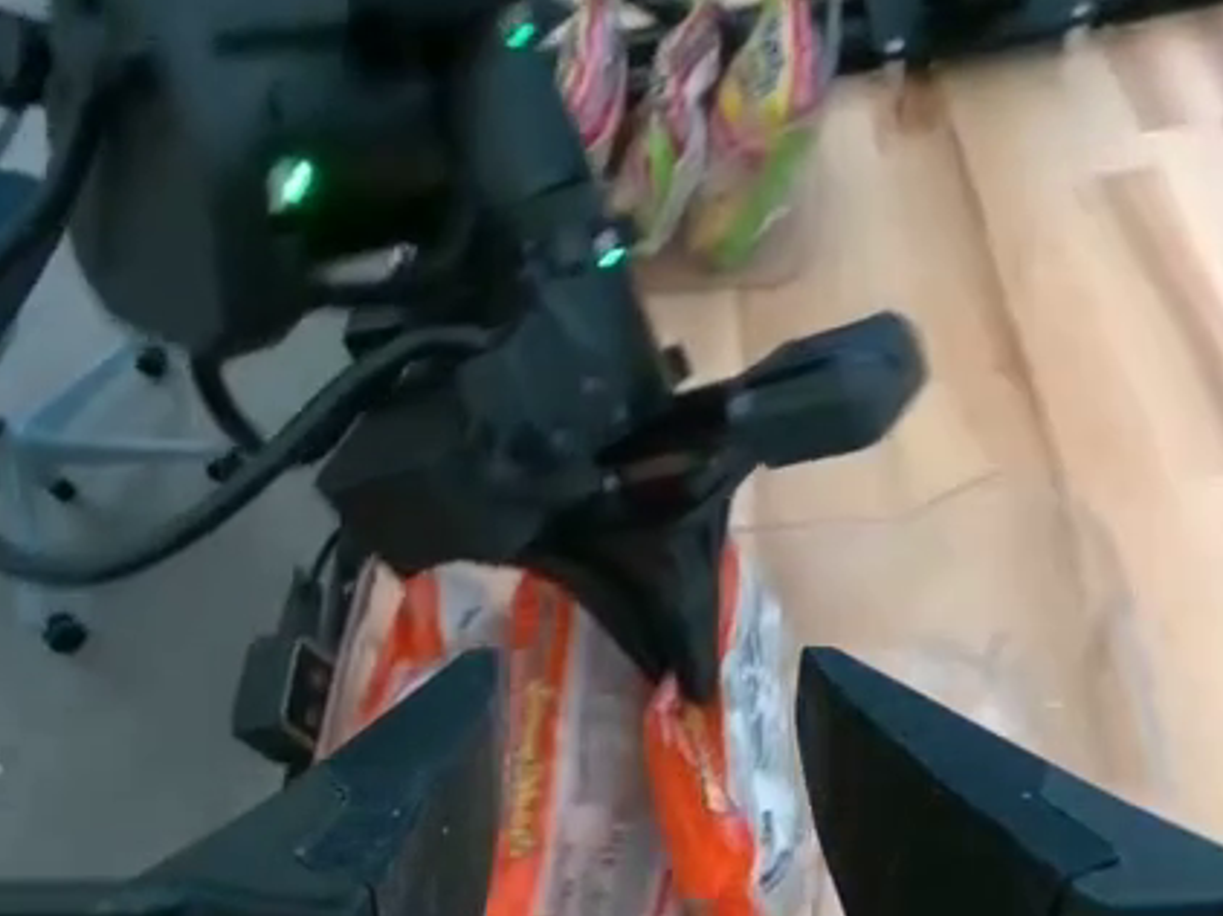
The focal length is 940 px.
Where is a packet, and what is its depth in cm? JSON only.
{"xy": [769, 94], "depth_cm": 47.3}
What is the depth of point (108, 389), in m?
1.893
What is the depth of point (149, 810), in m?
1.363
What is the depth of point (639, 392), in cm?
24.3
